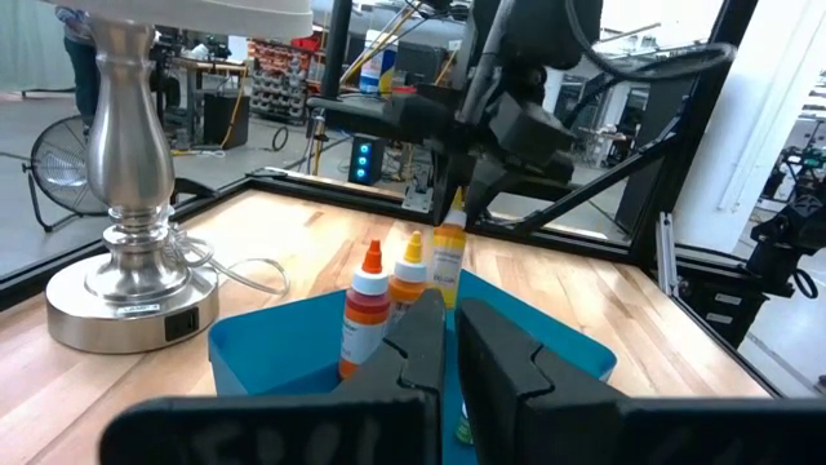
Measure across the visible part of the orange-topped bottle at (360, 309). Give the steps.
True size ≈ 3.5 cm
Endpoints: (344, 308), (388, 313)
Size in the image = √((388 − 344)² + (313 − 308)²) = 44 px
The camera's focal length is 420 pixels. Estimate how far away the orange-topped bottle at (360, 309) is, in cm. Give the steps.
Distance from the camera = focal length × true size / size in the image = 420 × 3.5 / 44 = 33.4 cm
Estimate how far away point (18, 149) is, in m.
2.866
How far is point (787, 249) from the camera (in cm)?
85.2
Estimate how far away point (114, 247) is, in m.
0.369
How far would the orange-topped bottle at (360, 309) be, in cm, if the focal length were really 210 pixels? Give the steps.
Distance from the camera = focal length × true size / size in the image = 210 × 3.5 / 44 = 16.7 cm
